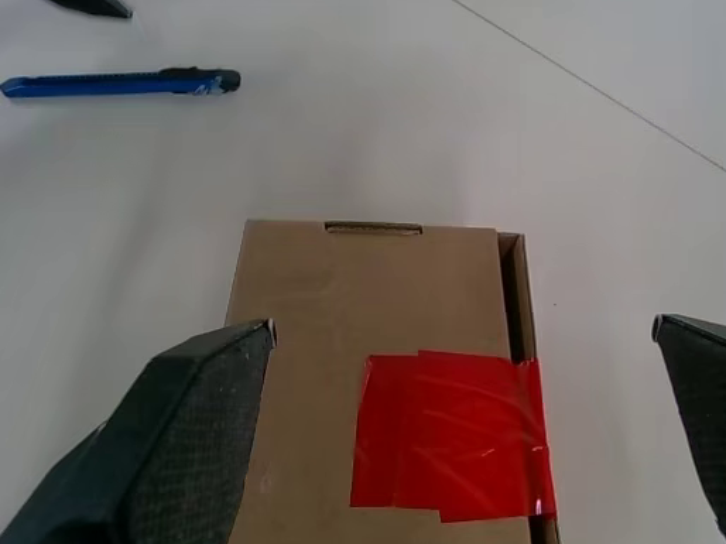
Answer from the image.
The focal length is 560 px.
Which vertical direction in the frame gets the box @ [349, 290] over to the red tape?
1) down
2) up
1) down
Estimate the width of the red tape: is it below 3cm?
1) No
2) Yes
1) No
